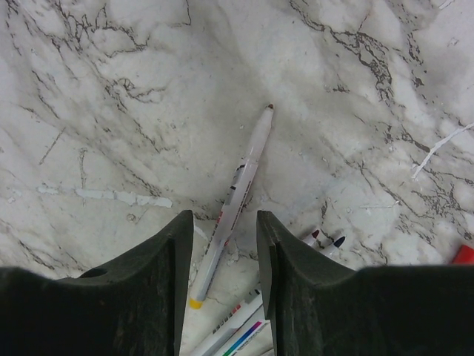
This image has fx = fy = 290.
1. gap between jaw tips and the pen located at (244, 174) in centimetres?
2.4 centimetres
2. In this image, is the yellow cap less than 10 centimetres from the tips of the fingers?
yes
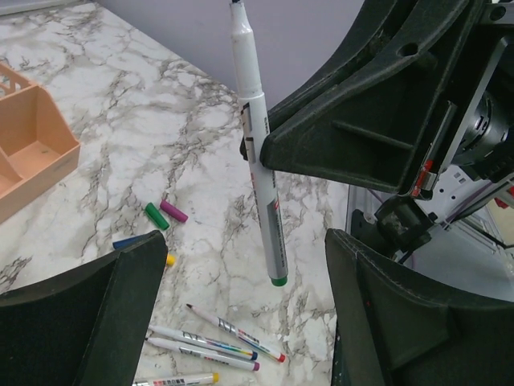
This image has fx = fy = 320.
3. gap between jaw tips and the pen located at (223, 325) in centimetres?
25.4 centimetres
4. In this image, is the perforated peach organizer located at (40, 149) less than 80 centimetres from the tips of the fingers?
yes
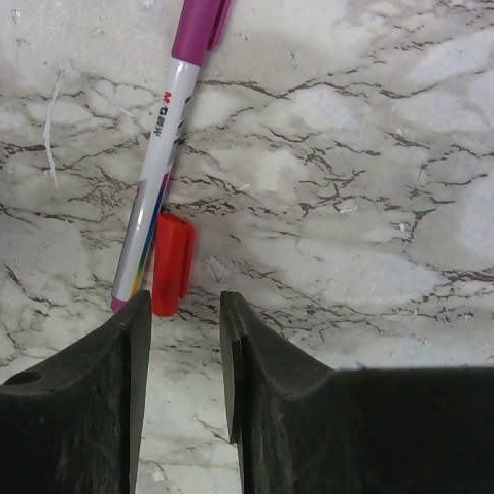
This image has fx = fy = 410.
5. gap between jaw tips and the purple-capped pen located at (204, 18) in centimetres?
9.4 centimetres
6. In this image, is the red pen cap less than 1 centimetre from the tips of the fingers?
no
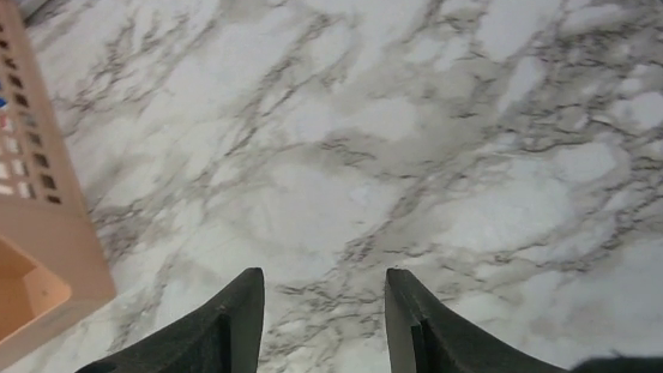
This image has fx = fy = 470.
7. gap between jaw tips and the peach plastic organiser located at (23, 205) in centimetres?
28.3 centimetres
